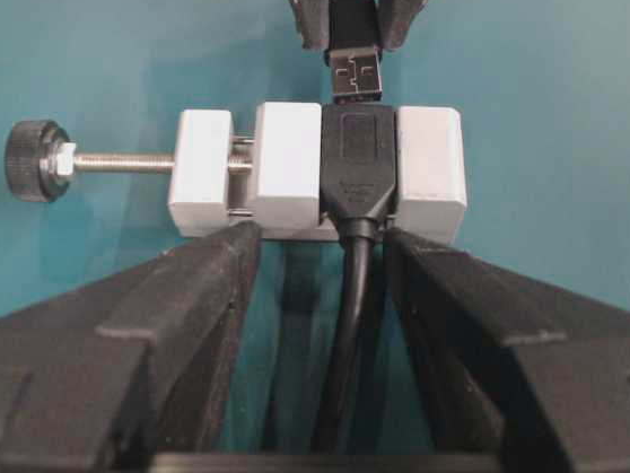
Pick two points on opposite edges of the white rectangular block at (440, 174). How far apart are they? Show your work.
Actual size ~ 1.4 cm
Edges: (397, 174), (464, 175)
Apparent size = sqrt((464 - 397)**2 + (175 - 174)**2) = 67 px
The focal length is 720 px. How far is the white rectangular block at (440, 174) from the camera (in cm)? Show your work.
Depth = focal length * actual size / apparent size = 720 * 1.4 / 67 = 15.0 cm
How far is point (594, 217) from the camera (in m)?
0.172
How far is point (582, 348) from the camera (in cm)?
7.7
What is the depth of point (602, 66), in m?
0.194
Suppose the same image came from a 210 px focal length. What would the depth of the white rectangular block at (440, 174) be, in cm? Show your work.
Depth = focal length * actual size / apparent size = 210 * 1.4 / 67 = 4.4 cm
